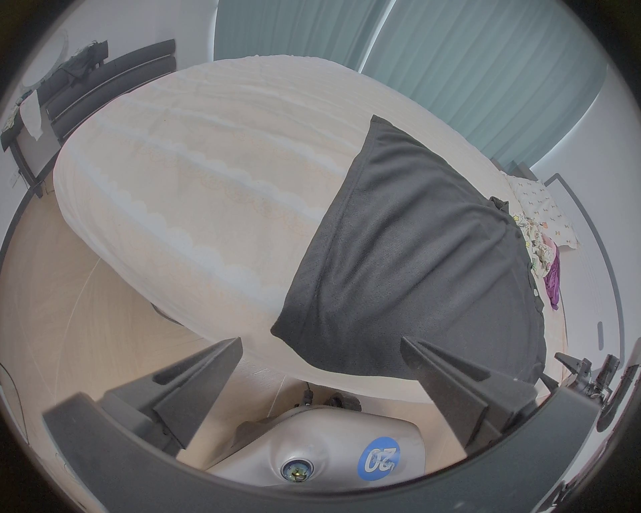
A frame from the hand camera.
> Report the depth value at point column 455, row 252. Report lengths in millimeters. Leave out the unit.
183
> How far back from the lens is point column 247, row 149, in millimeters? Leave out the unit.
159
> I need to know which of point column 440, row 358 and point column 209, row 326 is farther from the camera.
point column 209, row 326
